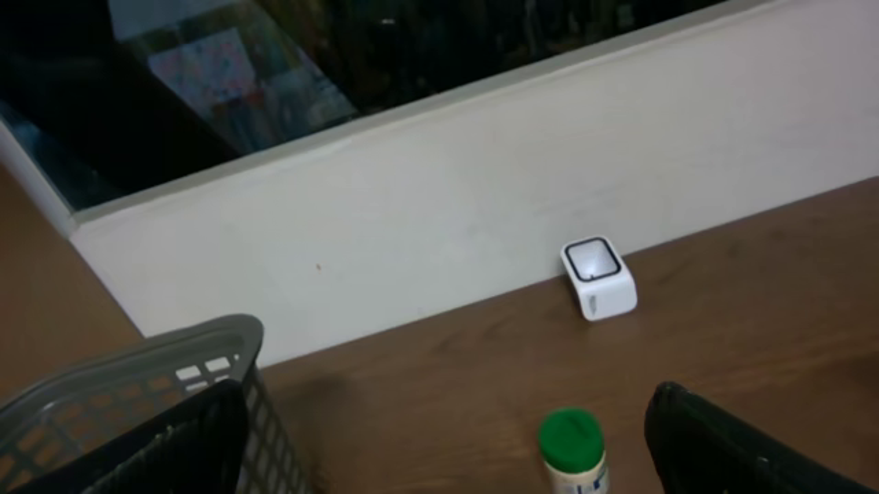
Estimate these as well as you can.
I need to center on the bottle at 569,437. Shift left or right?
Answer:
right
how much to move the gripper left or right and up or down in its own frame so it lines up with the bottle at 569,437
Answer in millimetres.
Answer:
right 130 and down 304
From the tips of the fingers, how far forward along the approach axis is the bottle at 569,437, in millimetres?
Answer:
254
